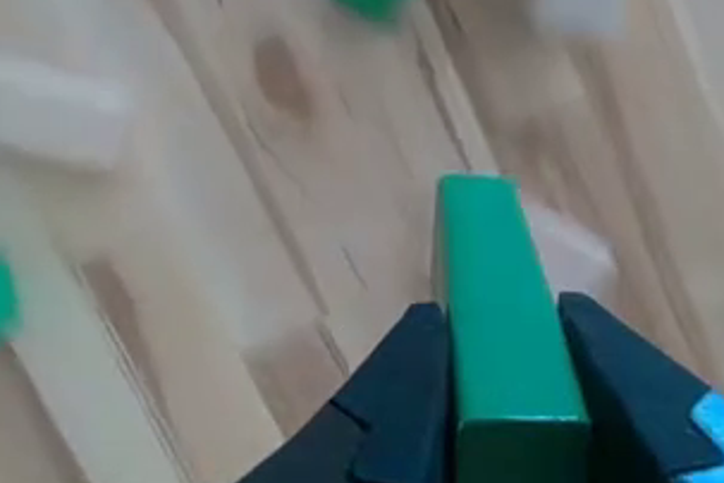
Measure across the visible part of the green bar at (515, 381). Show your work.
True span ≈ 1.3 cm
Opposite edges: (453, 385), (575, 379)
Span in the image = √((575 - 453)² + (385 - 379)²) = 122 px
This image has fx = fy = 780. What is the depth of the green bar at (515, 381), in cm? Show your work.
Depth = focal length × true span / span in the image = 780 × 1.3 / 122 = 8.3 cm
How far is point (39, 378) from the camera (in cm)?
33.5
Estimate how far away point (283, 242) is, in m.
0.325
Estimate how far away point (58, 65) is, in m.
0.311
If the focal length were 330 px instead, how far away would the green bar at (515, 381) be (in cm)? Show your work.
Depth = focal length × true span / span in the image = 330 × 1.3 / 122 = 3.5 cm
